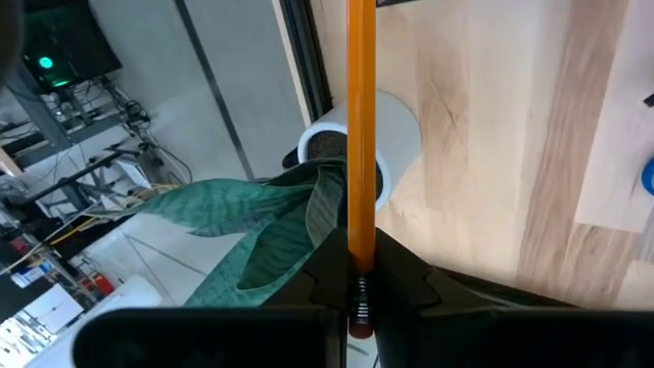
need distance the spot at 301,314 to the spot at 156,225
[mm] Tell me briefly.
The distance from the spot at 301,314 to the spot at 156,225 is 3785 millimetres.
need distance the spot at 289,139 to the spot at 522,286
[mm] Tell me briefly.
The distance from the spot at 289,139 to the spot at 522,286 is 1454 millimetres.
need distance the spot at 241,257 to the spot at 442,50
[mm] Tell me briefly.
The distance from the spot at 241,257 to the spot at 442,50 is 219 millimetres.
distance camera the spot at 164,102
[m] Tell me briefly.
Along the camera's viewing axis, the spot at 164,102 is 2.185 metres out.
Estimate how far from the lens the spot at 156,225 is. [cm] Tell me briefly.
The camera is separated from the spot at 156,225 by 336.5 centimetres.
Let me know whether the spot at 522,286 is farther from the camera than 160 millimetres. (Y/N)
Y.
